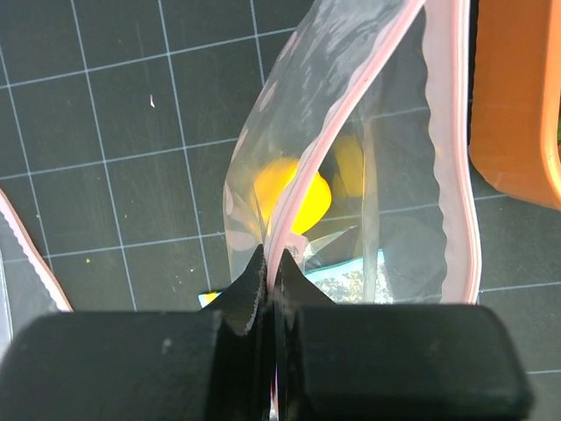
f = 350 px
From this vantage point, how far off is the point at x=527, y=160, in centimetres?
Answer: Approx. 24.3cm.
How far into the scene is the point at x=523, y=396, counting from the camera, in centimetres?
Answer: Approx. 3.0cm.
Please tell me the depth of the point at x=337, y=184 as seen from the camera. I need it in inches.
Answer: Approx. 15.5in.
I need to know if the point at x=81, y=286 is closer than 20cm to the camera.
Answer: No.
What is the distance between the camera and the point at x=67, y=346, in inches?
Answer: Approx. 1.3in.
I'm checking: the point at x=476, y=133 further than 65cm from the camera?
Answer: No.
